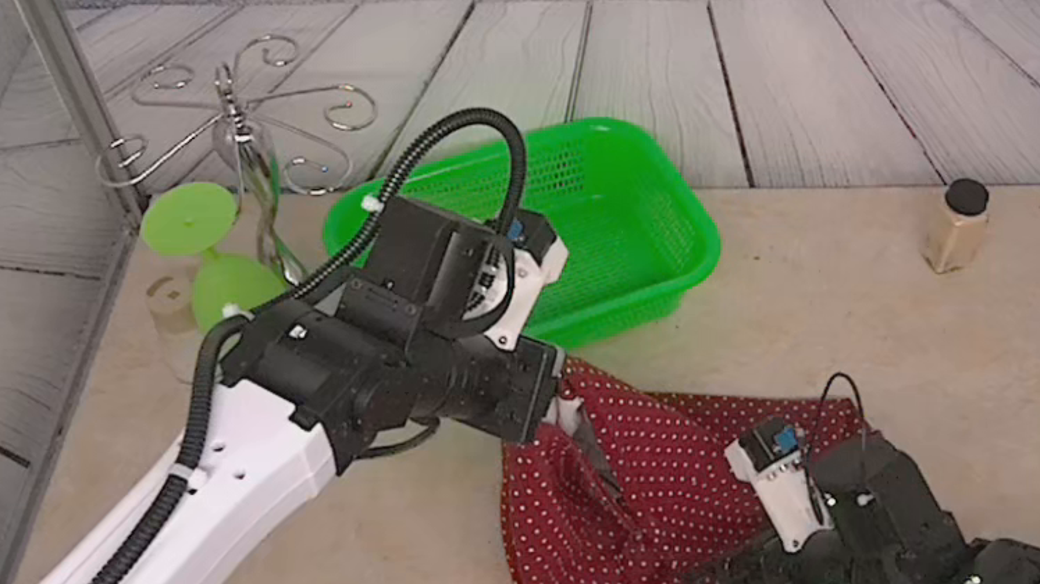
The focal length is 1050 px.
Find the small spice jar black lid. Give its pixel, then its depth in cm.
(950, 248), 112.4 cm
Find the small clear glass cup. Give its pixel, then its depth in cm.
(171, 307), 99.9 cm
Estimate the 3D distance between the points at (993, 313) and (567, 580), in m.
0.562
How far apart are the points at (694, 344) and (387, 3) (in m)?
0.476
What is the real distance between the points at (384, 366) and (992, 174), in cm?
95.8
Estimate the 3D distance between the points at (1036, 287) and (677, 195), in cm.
40.7
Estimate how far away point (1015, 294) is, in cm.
114.0
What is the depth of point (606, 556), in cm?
91.7
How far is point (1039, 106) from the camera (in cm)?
118.6
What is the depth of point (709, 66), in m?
1.143
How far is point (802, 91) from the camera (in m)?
1.174
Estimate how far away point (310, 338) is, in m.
0.541
